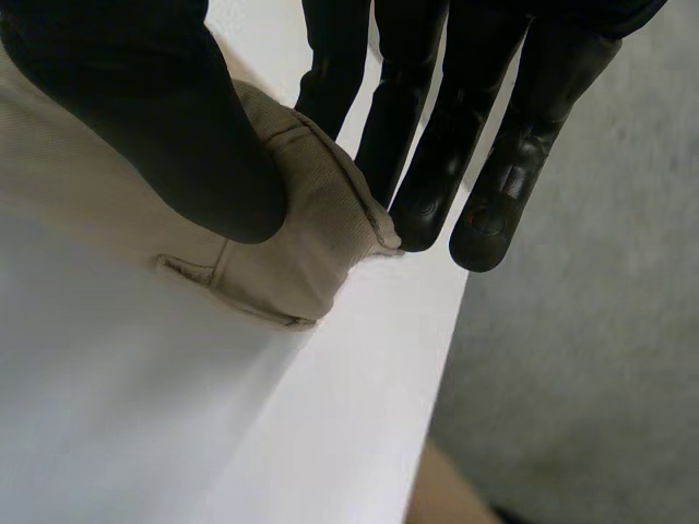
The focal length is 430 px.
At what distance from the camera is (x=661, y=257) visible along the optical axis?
62.0 cm

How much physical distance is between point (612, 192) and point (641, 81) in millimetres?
147

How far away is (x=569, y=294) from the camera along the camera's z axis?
27.67 inches

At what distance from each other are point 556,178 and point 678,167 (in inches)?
5.70

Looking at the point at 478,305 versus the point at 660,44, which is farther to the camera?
the point at 478,305

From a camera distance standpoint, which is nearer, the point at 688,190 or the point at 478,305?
the point at 688,190

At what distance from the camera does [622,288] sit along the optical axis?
668 millimetres

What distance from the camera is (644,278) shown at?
0.646 meters

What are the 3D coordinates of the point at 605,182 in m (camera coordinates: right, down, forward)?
(0.364, -0.106, 0.598)

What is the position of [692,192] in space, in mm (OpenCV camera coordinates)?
(461, -87, 565)

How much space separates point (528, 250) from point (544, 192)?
3.95 inches

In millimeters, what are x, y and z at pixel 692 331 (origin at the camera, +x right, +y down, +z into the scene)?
(540, 113, 662)

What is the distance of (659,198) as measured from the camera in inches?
22.97

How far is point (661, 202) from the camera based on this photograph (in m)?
0.585

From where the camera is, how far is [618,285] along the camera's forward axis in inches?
26.21

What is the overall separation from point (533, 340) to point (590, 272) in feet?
0.552

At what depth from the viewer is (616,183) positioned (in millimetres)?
593

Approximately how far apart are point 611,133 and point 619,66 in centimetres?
8.4

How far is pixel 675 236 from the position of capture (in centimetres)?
60.0

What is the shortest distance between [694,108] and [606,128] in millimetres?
92
